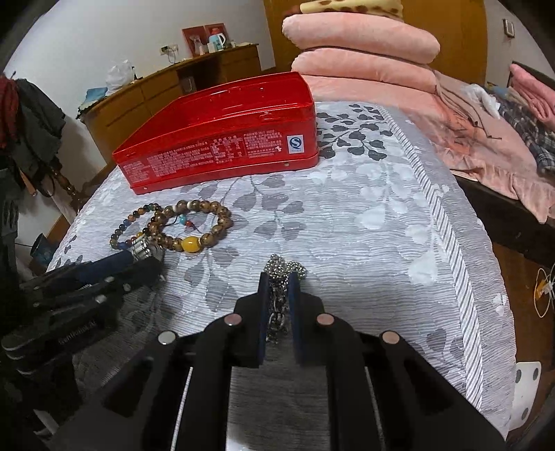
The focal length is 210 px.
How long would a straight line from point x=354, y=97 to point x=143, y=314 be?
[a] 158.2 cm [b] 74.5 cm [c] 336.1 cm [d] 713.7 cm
[b]
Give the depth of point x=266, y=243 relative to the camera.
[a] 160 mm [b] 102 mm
[a]
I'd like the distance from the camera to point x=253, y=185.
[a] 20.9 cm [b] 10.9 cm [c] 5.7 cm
[a]
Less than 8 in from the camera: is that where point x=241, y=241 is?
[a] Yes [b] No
[a]
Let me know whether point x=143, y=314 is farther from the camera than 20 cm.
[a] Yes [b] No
[b]
